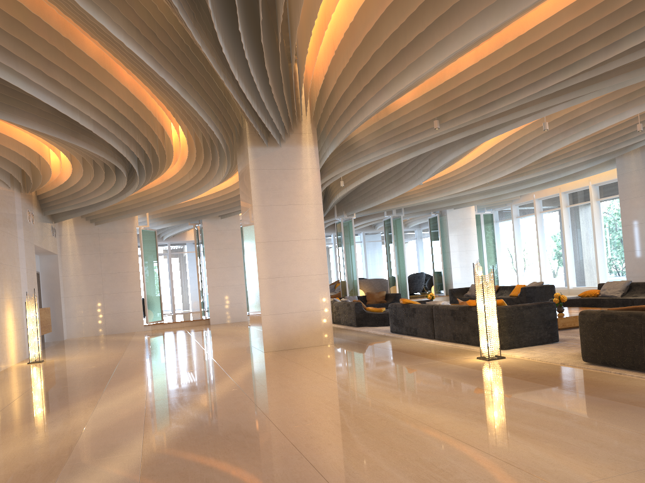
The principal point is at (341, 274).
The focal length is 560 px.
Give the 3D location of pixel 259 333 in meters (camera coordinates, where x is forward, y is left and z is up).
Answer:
(9.74, 1.43, -1.04)

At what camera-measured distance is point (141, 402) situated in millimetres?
5874

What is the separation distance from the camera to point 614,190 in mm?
17134

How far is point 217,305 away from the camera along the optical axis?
18.7 meters

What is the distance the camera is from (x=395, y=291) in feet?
70.0

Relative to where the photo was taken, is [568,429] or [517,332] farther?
[517,332]

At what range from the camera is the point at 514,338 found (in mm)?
7419

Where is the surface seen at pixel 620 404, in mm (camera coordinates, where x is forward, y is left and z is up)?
(4249, -2122, -993)

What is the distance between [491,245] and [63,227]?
1570 cm

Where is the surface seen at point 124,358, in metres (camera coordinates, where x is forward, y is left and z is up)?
(10.30, 4.01, -1.57)

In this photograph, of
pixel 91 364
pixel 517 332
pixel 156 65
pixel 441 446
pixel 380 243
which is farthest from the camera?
pixel 380 243

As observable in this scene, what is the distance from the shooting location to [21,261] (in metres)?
12.2

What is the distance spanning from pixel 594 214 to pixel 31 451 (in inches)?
681

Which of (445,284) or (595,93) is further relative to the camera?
(445,284)

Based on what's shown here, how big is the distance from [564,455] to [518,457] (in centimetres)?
26

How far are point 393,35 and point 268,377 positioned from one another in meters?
4.33

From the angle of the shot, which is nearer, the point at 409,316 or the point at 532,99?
the point at 532,99

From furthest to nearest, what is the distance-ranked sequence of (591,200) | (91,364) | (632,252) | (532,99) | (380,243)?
(380,243), (591,200), (632,252), (91,364), (532,99)

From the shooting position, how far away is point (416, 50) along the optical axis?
6411mm

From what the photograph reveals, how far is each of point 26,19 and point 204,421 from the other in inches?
168

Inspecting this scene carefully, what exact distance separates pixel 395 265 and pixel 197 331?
27.2ft

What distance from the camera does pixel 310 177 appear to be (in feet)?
32.3

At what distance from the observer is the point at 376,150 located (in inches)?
433
